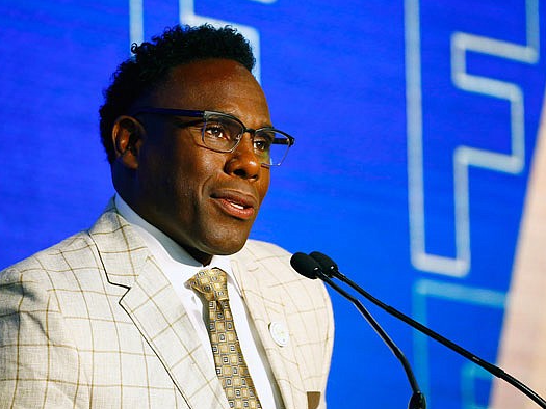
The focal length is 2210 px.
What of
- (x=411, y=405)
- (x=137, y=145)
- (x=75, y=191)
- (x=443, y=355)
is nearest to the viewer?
(x=411, y=405)

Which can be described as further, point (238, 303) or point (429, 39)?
point (429, 39)

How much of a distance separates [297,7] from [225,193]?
2.09 metres

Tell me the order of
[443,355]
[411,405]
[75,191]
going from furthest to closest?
1. [443,355]
2. [75,191]
3. [411,405]

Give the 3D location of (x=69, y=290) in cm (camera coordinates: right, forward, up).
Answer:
(-40, 430, -17)

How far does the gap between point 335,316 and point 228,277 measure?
5.02 feet

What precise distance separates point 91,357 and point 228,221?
1.95 feet

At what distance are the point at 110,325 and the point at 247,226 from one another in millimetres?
517

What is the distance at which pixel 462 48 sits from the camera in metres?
7.27

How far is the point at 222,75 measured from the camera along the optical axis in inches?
191

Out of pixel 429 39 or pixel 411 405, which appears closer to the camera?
pixel 411 405

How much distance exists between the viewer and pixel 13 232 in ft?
17.8

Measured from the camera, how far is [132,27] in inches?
233

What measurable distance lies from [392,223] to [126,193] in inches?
81.4

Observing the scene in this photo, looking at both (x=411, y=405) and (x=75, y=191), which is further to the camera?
(x=75, y=191)

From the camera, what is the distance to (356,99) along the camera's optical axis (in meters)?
6.80

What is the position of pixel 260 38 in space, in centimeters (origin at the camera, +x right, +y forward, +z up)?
(-4, 637, 48)

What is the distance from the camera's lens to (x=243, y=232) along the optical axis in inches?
184

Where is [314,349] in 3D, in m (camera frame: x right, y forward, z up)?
(0.10, 5.10, -0.33)

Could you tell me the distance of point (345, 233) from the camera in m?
6.56

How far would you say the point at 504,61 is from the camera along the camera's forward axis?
24.4 ft

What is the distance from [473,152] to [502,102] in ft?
0.90

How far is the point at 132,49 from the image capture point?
511 centimetres
